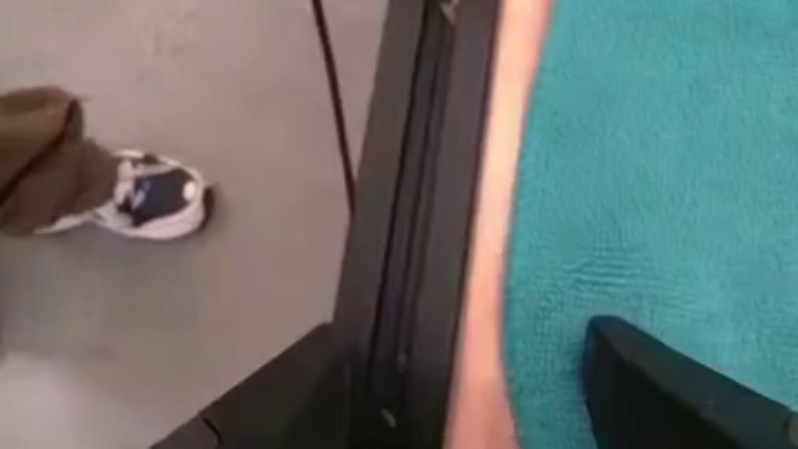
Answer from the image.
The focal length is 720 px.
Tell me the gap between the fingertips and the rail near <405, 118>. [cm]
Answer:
4.3 cm
